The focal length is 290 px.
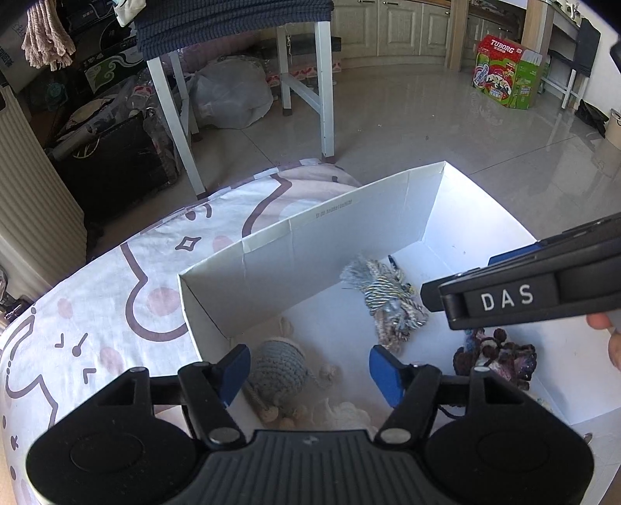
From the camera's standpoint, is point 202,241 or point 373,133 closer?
point 202,241

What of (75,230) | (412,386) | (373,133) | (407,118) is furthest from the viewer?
(407,118)

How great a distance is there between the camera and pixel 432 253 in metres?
0.32

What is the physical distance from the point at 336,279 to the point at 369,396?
12.2 centimetres

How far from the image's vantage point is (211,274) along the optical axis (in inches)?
7.74

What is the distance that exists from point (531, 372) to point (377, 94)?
3.738 ft

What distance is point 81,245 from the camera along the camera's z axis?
0.51 metres

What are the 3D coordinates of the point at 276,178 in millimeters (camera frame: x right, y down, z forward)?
(-48, -153, 398)

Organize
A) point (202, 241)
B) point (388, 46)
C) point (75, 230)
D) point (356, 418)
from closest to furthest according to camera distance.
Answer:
point (356, 418), point (202, 241), point (75, 230), point (388, 46)

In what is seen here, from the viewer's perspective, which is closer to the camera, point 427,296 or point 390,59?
point 427,296

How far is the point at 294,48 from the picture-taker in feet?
2.72

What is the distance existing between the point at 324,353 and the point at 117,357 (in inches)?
9.19

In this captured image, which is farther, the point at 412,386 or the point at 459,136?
the point at 459,136

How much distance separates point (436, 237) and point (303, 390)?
221 mm

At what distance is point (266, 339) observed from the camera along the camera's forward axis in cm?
27.4

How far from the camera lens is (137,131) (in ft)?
1.76

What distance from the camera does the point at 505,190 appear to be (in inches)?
24.97

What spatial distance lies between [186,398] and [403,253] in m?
0.29

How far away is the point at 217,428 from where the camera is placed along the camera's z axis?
0.06m

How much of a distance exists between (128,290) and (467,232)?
1.313 feet

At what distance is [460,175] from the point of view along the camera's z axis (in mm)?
232

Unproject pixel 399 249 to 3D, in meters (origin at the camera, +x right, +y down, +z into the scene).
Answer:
(0.103, -0.039, 0.323)

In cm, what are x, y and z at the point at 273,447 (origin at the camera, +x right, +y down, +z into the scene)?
(-0.8, 3.6, 5.7)
